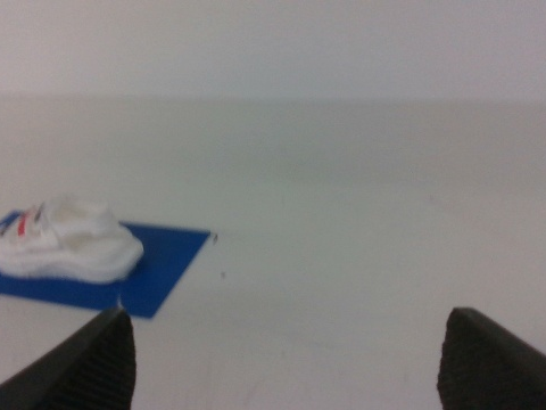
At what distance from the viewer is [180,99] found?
2.287 feet

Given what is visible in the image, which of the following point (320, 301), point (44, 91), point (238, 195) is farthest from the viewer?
point (44, 91)

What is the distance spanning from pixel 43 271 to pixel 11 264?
0.078ft

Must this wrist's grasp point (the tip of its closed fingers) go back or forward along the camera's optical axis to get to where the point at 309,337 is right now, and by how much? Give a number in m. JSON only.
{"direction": "forward", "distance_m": 0.201}

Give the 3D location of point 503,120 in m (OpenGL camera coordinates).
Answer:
(0.243, 0.090, -0.552)

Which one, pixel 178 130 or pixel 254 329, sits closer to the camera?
pixel 254 329

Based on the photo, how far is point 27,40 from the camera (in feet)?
2.351

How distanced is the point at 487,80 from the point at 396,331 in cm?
38.9

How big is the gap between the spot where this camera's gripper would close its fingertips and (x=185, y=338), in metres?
0.224

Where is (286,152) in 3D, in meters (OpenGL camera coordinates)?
(0.014, 0.055, -0.533)

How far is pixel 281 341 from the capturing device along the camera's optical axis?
319mm

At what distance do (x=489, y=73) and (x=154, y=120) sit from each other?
39.7 centimetres

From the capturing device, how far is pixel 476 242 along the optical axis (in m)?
0.384

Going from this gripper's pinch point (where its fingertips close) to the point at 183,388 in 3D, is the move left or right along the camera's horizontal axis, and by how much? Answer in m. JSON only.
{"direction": "left", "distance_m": 0.055}

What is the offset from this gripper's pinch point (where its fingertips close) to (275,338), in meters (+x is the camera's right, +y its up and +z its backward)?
(-0.002, -0.052, -0.203)

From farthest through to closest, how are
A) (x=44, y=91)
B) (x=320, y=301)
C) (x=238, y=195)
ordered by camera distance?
(x=44, y=91) > (x=238, y=195) > (x=320, y=301)

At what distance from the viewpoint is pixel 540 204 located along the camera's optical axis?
1.363ft

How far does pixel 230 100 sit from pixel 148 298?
37.7 centimetres

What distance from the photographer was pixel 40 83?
0.752m

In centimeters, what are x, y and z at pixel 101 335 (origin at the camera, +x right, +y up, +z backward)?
(-3.2, -2.5, -9.7)

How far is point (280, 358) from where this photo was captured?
307 mm

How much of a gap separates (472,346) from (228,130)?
1.672ft

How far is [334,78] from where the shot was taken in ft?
2.081

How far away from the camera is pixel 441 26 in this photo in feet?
1.878

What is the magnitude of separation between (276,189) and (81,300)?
0.643ft

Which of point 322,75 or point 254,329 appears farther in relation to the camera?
point 322,75
